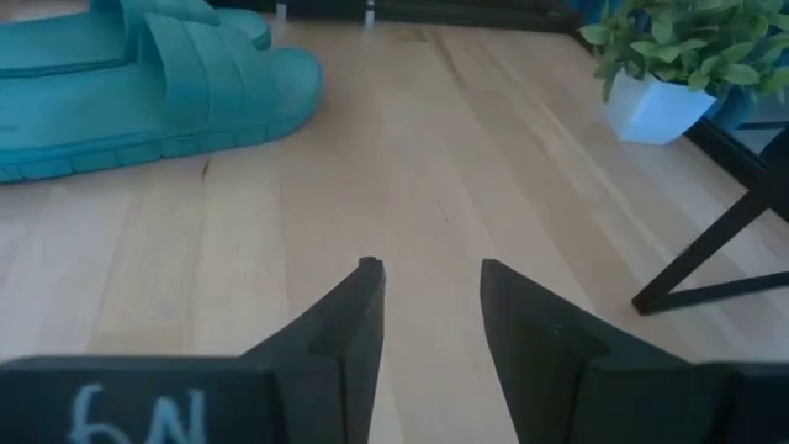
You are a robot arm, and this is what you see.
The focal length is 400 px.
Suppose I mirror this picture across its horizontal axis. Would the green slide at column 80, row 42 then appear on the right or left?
left

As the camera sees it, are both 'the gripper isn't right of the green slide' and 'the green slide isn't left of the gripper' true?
no

